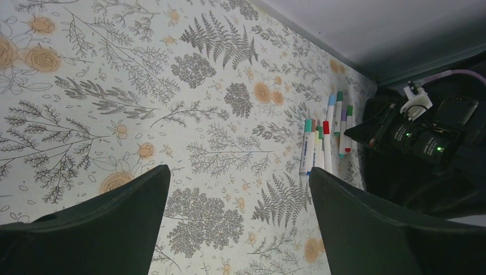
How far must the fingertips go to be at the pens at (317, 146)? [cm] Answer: 40.1
